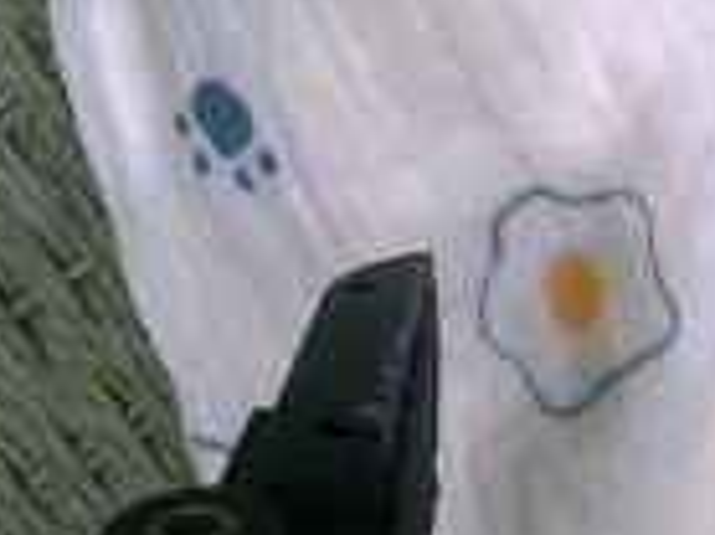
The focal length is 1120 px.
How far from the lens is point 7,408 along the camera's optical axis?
189 millimetres

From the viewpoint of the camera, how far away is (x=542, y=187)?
0.473ft

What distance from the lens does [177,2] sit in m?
0.161

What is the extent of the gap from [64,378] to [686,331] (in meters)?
0.100

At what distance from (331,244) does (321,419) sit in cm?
7.7

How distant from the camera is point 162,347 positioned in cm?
17.5

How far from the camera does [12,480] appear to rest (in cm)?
19.0

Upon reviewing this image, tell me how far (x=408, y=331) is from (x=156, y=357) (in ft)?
0.324

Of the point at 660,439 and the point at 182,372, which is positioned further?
the point at 182,372

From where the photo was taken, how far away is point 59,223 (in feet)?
0.599

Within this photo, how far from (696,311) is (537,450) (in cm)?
3.0

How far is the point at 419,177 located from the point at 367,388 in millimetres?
70

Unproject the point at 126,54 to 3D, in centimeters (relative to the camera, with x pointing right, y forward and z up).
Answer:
(-3.2, 16.6, 3.1)

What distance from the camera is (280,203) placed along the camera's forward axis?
0.520ft

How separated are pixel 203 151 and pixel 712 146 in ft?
0.233

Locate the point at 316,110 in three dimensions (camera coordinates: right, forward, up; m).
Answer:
(-0.005, 0.155, 0.021)

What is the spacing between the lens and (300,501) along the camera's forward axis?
74 mm

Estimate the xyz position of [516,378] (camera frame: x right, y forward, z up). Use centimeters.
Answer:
(2.2, 15.2, -1.5)

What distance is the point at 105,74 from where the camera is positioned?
168mm
